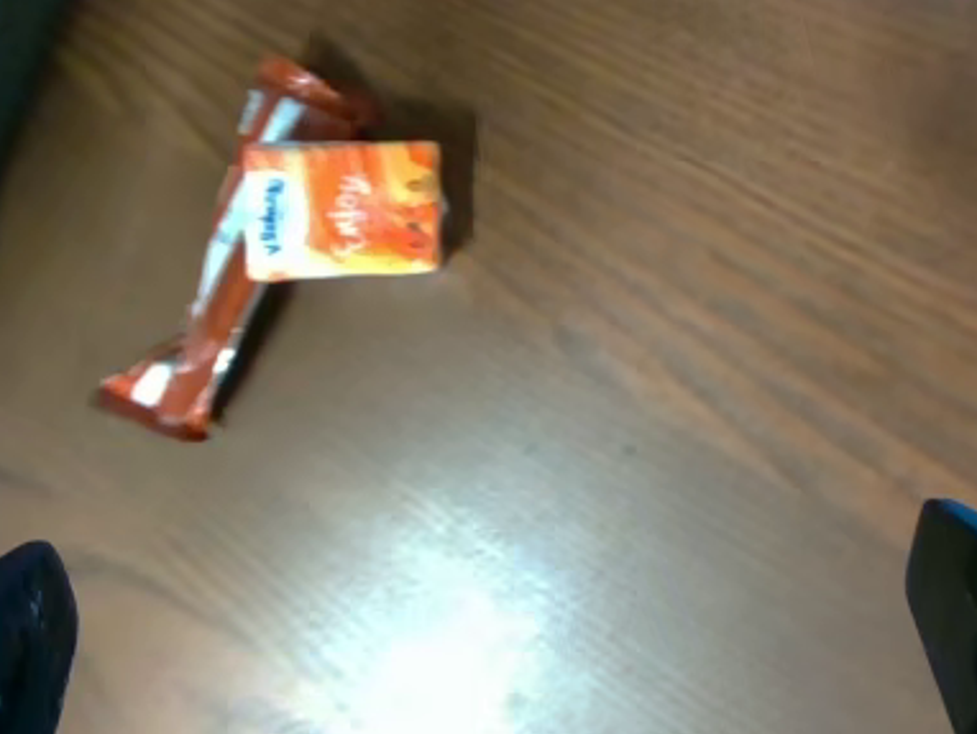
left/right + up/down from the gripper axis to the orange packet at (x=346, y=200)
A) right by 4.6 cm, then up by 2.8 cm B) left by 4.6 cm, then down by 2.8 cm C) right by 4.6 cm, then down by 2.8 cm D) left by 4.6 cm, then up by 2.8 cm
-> B)
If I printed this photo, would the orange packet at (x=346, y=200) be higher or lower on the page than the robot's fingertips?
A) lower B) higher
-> B)
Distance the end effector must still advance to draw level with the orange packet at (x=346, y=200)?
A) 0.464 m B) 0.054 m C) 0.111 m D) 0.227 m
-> D)
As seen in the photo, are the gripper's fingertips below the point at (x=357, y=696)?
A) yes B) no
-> B)
